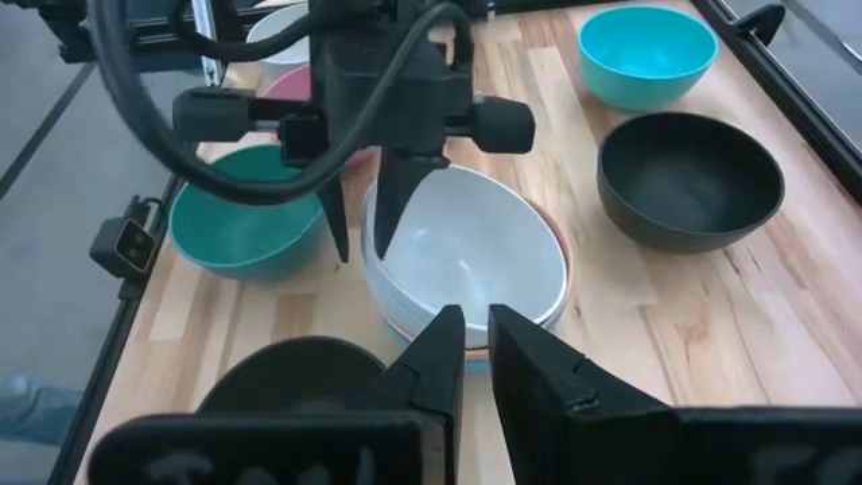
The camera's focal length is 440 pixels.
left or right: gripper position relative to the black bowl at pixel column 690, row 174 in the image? left
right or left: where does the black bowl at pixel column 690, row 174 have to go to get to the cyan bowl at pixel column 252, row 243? left
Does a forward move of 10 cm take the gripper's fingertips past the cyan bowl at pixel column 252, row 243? No.
